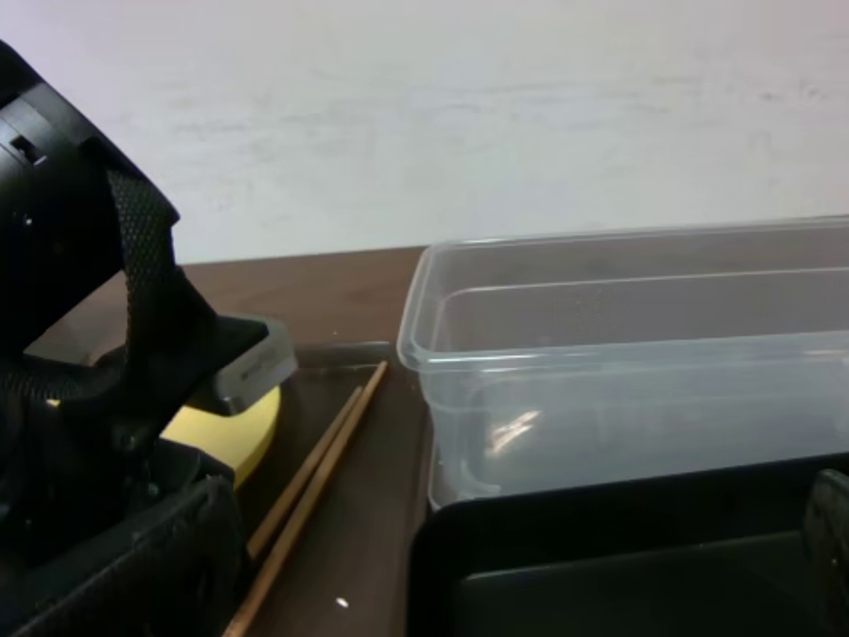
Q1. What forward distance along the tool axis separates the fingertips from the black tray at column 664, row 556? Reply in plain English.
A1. The gripper's remaining advance to be level with the black tray at column 664, row 556 is 12.4 cm.

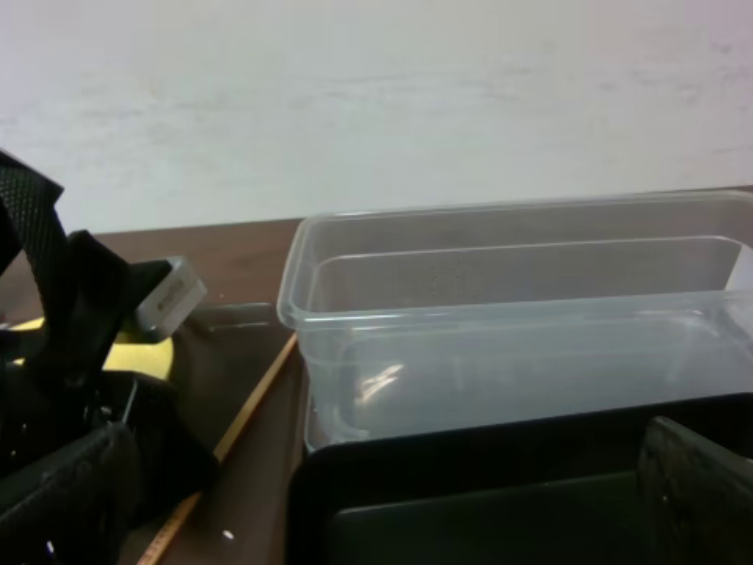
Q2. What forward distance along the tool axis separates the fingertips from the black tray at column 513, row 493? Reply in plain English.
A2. The gripper's remaining advance to be level with the black tray is 12.8 cm.

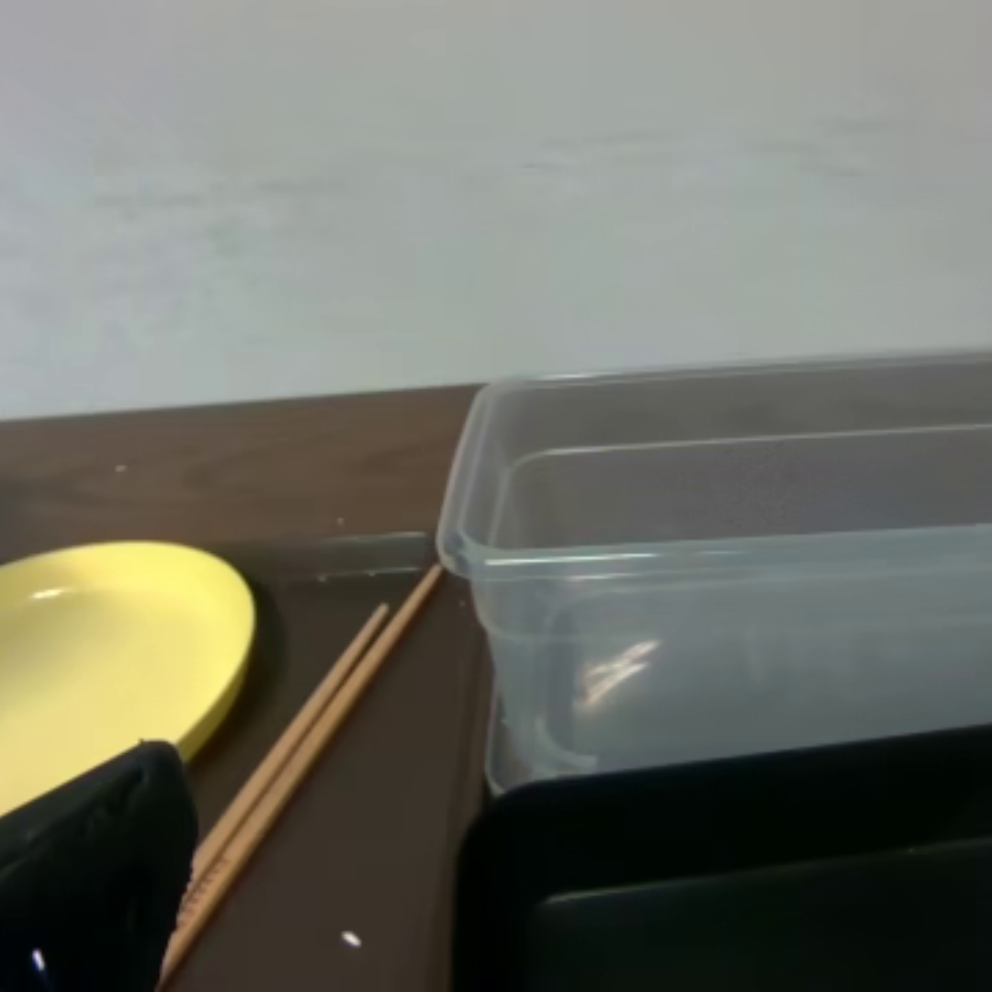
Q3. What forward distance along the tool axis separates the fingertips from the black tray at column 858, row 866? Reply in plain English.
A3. The gripper's remaining advance to be level with the black tray at column 858, row 866 is 12.4 cm.

